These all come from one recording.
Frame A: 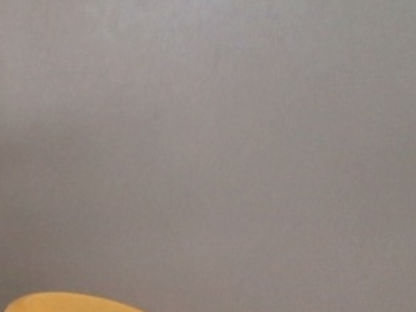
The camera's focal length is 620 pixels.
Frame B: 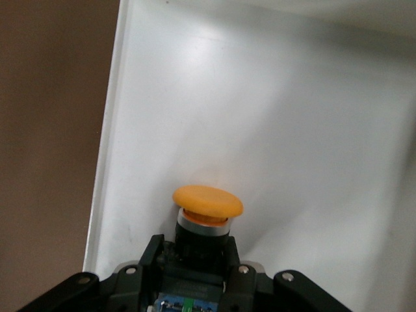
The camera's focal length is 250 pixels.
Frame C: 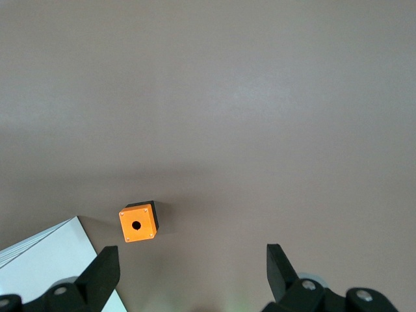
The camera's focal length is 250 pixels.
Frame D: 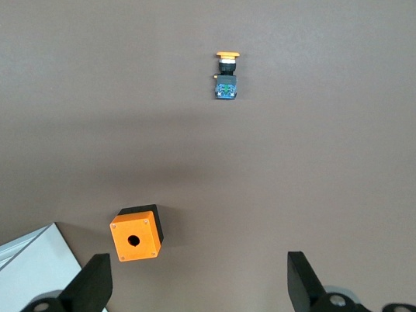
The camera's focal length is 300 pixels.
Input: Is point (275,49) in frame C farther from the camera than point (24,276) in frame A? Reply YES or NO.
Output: YES.
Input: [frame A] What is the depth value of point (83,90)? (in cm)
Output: 42.7 centimetres.
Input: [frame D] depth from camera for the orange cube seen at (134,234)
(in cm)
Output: 54.4 centimetres.
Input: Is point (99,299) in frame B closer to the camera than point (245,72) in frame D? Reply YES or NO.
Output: YES.
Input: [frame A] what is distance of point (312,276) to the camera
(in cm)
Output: 47.9 centimetres.
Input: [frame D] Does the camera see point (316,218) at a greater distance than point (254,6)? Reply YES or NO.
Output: YES.
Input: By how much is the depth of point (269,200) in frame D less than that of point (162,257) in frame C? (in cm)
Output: 10.2 centimetres.
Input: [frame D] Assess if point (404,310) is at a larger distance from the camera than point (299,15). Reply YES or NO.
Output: NO.
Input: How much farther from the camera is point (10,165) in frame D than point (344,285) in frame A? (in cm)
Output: 10.5 centimetres.
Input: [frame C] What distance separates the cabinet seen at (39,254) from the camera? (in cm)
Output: 49.5 centimetres.
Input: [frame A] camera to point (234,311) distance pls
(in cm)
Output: 47.1 centimetres.
